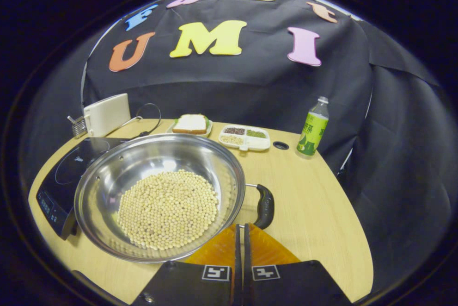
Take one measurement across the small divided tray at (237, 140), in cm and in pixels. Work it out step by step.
Physical size: about 16.2 cm
Edge pixels: (218, 135), (270, 140)
Size in pixels = sqrt((270 - 218)^2 + (140 - 135)^2) = 52 px
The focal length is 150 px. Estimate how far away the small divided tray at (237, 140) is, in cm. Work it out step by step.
Depth = focal length * physical size / size in pixels = 150 * 16.2 / 52 = 46.7 cm
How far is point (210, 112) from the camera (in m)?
0.666
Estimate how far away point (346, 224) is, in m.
0.217
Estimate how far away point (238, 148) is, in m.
0.417
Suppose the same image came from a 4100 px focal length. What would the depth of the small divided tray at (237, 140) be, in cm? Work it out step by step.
Depth = focal length * physical size / size in pixels = 4100 * 16.2 / 52 = 1277.3 cm
